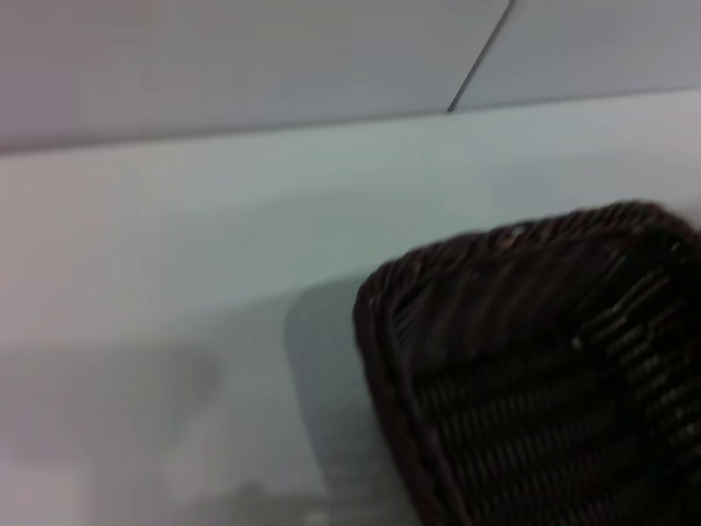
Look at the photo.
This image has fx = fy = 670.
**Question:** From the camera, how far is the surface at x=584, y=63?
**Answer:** 0.492 metres.

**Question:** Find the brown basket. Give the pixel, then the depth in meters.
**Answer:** x=526, y=362, 0.386 metres

